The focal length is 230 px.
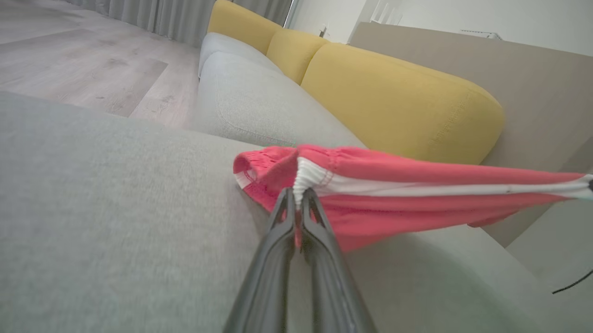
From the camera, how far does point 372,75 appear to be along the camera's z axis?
0.952m

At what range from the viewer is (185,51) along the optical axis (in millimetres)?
2525

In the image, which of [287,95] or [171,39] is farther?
[171,39]

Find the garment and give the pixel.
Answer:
(416, 185)

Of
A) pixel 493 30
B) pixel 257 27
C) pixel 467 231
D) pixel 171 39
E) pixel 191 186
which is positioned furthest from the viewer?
pixel 171 39

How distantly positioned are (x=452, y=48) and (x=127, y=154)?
1.275 m

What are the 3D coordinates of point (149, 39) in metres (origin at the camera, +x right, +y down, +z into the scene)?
(-1.597, -1.508, 2.392)

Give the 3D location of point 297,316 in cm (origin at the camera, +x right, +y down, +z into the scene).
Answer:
(0.0, 9.8, 15.8)

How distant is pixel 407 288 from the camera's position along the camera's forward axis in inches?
8.94

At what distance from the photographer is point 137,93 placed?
1.201m

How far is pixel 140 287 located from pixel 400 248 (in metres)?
0.266

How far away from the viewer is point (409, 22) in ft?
5.111

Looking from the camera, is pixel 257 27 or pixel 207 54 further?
pixel 257 27

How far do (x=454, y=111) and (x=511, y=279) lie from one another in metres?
0.480

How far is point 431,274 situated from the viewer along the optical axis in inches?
10.36

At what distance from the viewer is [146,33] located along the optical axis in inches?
99.45

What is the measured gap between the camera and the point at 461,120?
648mm

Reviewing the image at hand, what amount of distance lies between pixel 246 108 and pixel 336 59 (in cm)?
87.1
